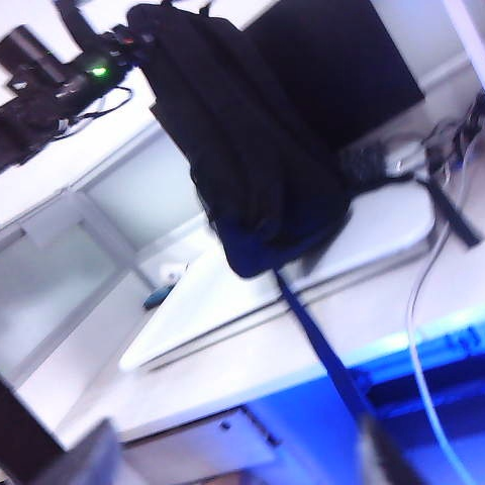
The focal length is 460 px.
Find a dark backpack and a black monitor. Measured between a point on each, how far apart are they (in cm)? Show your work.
Dark backpack: pixel (273, 192), depth ≈ 79.1 cm
Black monitor: pixel (333, 56), depth ≈ 93.5 cm
Gap across the image ≈ 31.5 cm
Depth gap = 93.5 − 79.1 = 14.4 cm
Total distance = √(gap across the image² + depth gap²) = √(31.5² + 14.4²) = 34.6 cm
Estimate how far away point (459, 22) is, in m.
0.50
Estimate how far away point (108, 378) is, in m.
1.16
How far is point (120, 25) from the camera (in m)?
0.65
